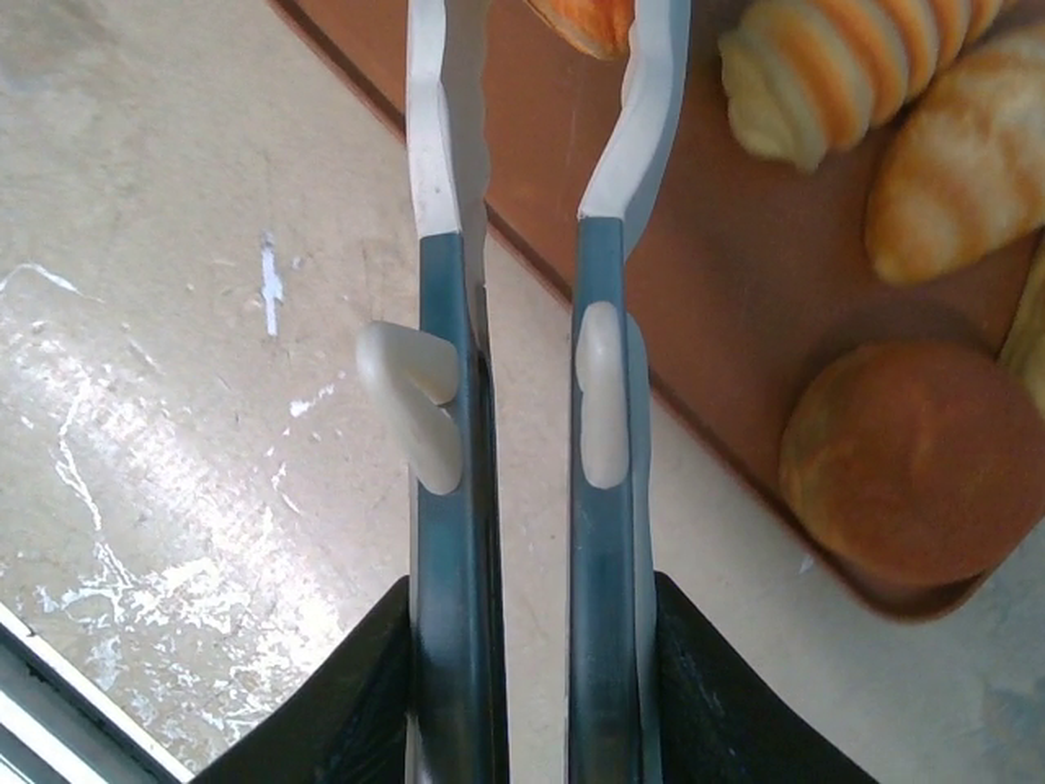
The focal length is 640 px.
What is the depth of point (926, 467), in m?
0.215
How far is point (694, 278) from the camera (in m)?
0.252
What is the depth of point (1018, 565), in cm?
27.6
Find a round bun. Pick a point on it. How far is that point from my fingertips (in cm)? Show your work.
Where the fingertips would meet: pixel (532, 606), depth ≈ 9.6 cm
Round bun: pixel (907, 459), depth ≈ 21.6 cm
Forward = object depth - fingertip depth = 21.6 - 9.6 = 12.0 cm
Right of the fingertips ≈ 12.9 cm
Down from the fingertips ≈ -0.8 cm
Total distance = sqrt(forward^2 + right^2 + down^2) = sqrt(12.0^2 + 12.9^2 + (-0.8)^2) = 17.6 cm
